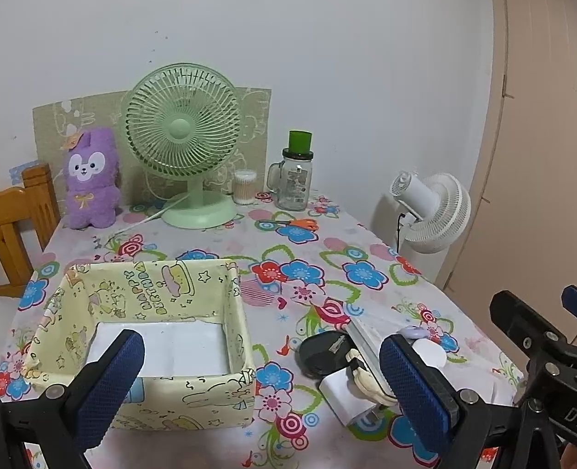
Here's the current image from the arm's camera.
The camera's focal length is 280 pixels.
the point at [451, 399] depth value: 6.3 cm
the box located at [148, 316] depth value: 29.7 cm
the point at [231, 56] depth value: 56.4 cm
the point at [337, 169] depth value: 84.6 cm
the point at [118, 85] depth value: 48.4 cm
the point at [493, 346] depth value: 33.9 cm
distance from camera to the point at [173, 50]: 50.1 cm
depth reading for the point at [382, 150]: 88.4 cm
